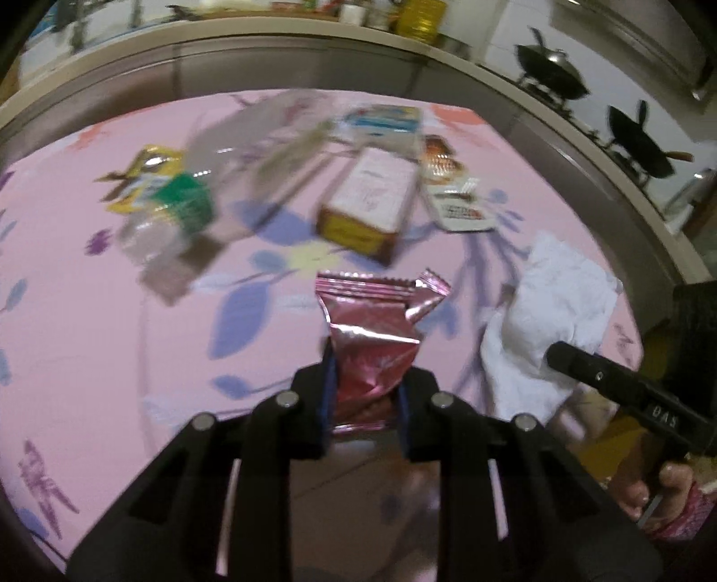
Q1. Any pink wrapper in view? Reply YES or NO.
A1. YES

Q2. Which object has the greater depth, point 497,310 or point 380,292?
A2. point 497,310

Q3. Tell me the distance from the viewpoint to point 316,234. (in millimeters)
A3. 190 millimetres

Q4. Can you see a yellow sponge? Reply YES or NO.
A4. NO

